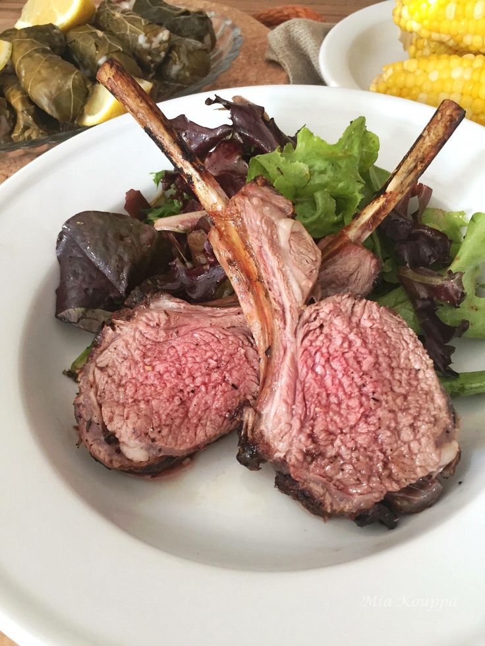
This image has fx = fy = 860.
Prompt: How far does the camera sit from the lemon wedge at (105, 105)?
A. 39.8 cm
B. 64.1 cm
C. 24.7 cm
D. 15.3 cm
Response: A. 39.8 cm

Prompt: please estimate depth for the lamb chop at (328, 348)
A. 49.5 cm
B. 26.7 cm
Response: B. 26.7 cm

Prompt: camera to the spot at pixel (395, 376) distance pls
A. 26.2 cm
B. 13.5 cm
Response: A. 26.2 cm

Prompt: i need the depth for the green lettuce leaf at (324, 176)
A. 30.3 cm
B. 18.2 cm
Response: A. 30.3 cm

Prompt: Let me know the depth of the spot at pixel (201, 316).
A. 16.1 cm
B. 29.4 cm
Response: B. 29.4 cm

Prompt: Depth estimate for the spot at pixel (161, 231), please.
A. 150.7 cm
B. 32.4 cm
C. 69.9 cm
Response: B. 32.4 cm

